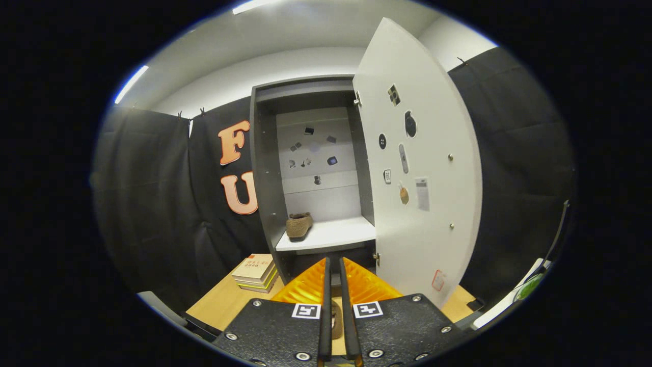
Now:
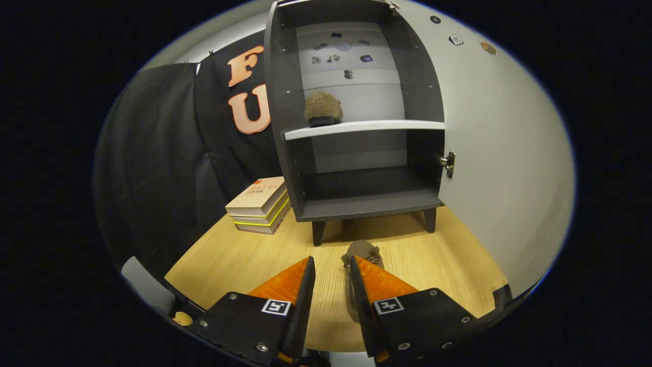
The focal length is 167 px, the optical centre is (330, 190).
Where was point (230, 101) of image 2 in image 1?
[222, 180]
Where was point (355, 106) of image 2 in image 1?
[323, 208]
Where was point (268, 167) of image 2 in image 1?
[257, 243]
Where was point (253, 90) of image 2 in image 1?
[242, 176]
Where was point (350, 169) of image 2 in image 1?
[321, 251]
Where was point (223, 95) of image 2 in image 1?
[215, 169]
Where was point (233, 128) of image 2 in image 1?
[225, 205]
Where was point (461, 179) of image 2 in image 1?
[384, 270]
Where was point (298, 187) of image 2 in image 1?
[284, 268]
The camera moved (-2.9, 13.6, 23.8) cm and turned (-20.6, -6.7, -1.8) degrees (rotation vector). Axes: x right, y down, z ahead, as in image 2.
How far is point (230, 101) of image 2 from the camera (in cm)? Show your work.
Match in image 1: (222, 180)
Lens distortion: too large to triangulate
Depth by eye ≈ 67.5 cm
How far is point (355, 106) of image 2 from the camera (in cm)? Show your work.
Match in image 1: (323, 208)
Lens distortion: too large to triangulate
Depth by eye ≈ 47.7 cm
